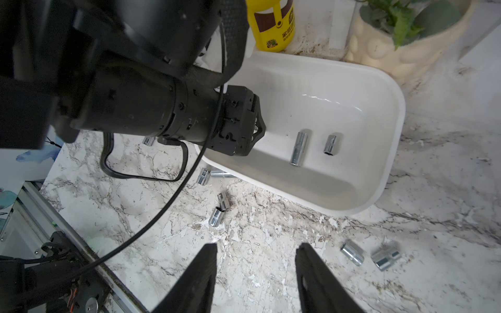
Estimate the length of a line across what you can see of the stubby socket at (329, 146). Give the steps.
Real size ≈ 2.8 cm
Edges: (328, 154), (333, 134)
Size in the image = √((333 - 328)² + (154 - 134)²) = 21 px
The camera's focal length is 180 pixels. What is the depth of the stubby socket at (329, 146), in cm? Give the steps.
Distance from the camera = focal length · real size / size in the image = 180 · 2.8 / 21 = 24.0 cm
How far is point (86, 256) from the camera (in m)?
0.357
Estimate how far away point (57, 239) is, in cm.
37.8
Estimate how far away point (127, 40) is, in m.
0.084
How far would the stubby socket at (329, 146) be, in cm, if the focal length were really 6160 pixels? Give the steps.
Distance from the camera = focal length · real size / size in the image = 6160 · 2.8 / 21 = 821.3 cm
